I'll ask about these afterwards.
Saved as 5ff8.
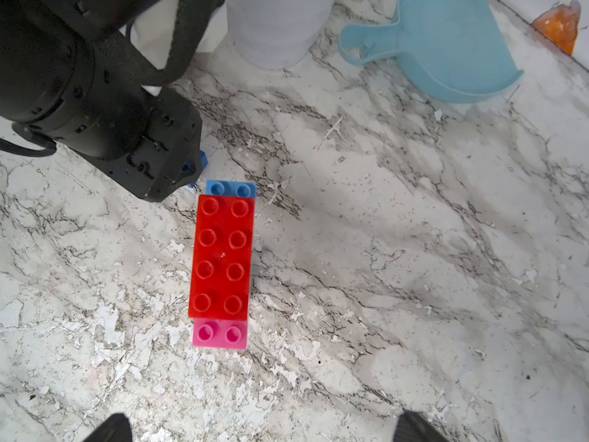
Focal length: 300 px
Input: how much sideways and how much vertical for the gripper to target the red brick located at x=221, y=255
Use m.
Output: 0.019 to the left, then 0.019 up
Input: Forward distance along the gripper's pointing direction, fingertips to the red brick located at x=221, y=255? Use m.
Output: 0.082
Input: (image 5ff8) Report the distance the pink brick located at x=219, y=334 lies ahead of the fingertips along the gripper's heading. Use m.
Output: 0.074
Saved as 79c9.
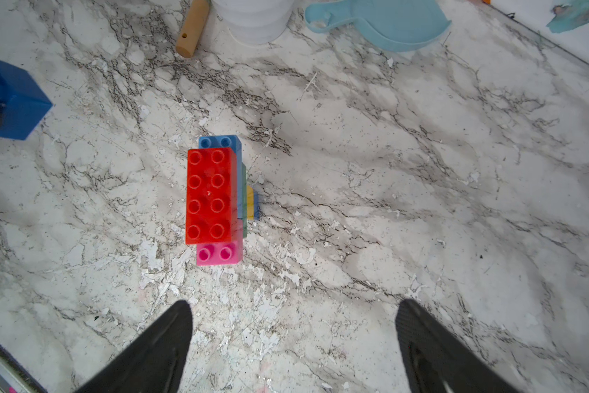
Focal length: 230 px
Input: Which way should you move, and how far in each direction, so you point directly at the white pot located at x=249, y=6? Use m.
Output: 0.045 to the left, then 0.133 up
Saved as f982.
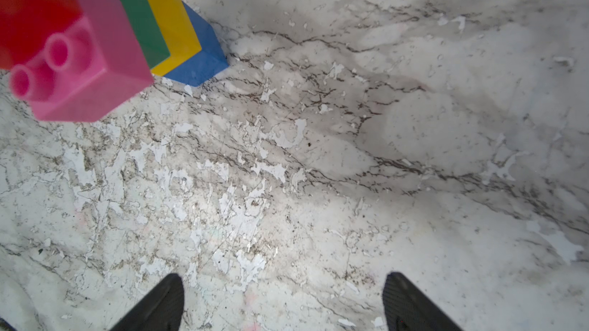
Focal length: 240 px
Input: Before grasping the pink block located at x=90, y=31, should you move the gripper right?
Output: no
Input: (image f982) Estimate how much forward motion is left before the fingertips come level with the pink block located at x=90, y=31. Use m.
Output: 0.011
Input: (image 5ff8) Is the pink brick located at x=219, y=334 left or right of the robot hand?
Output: left
